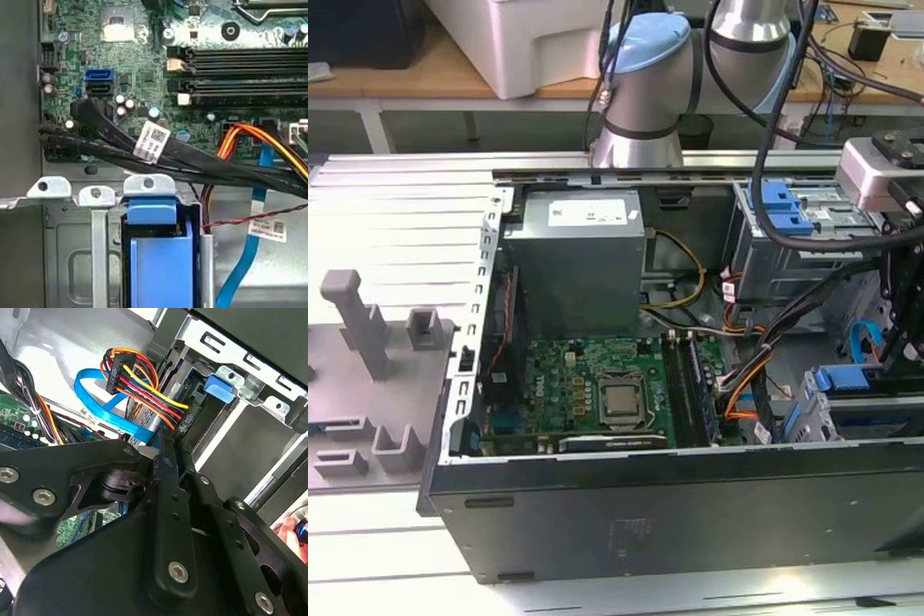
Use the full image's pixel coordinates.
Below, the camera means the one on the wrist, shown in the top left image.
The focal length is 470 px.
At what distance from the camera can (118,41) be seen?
0.31 metres

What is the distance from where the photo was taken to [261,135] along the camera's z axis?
0.859 ft

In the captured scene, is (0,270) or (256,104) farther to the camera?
(256,104)

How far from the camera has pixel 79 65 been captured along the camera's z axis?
30.8cm

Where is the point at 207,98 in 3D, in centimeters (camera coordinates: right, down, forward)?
(3.1, -3.2, 28.2)

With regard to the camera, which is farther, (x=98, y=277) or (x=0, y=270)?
(x=0, y=270)

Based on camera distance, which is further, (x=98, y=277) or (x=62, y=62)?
(x=62, y=62)

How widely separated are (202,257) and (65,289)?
0.17 metres

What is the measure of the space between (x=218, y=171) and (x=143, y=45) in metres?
0.11

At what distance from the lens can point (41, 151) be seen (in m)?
0.30

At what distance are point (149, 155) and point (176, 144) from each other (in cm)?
1.5

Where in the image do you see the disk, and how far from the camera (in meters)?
[162,273], 0.158 meters

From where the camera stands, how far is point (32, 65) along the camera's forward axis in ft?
0.95

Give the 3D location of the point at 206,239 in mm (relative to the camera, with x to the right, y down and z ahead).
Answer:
(19, 31, 169)

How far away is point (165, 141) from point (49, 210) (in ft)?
0.40

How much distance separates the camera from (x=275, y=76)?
0.30 metres

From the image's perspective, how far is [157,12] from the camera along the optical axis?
30.7cm

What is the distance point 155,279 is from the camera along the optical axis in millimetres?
158
